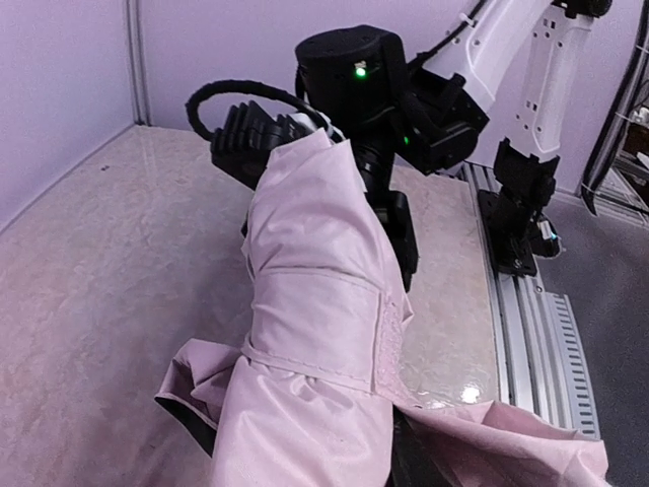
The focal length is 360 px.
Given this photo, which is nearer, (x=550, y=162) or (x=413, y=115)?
(x=413, y=115)

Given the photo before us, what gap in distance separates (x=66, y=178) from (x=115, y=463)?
1.677 ft

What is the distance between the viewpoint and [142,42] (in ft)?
2.072

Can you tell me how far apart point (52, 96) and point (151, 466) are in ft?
1.991

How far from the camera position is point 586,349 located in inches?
13.68

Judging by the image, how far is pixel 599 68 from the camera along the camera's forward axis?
0.475 m

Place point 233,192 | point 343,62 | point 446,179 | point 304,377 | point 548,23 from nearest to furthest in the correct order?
point 304,377 < point 343,62 < point 548,23 < point 233,192 < point 446,179

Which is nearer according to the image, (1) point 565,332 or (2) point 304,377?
(2) point 304,377

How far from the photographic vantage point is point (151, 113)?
0.751 metres

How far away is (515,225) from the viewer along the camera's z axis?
1.556 feet

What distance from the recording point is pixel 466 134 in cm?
25.9

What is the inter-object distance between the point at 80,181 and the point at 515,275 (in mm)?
701

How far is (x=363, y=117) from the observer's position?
0.760 ft

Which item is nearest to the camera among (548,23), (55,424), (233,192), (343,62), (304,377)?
(304,377)

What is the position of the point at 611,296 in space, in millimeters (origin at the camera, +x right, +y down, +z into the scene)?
(436, 80, 420)

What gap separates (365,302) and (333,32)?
0.671ft

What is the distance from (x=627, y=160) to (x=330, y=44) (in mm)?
1195

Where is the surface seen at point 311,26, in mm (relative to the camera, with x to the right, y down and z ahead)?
(-25, -394, 569)

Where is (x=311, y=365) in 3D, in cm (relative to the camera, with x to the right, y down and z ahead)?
(-0.3, 2.8, 7.9)

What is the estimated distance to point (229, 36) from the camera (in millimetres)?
604

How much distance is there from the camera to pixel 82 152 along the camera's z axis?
0.587 m

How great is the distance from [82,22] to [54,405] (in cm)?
63.8

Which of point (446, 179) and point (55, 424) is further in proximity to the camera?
point (446, 179)
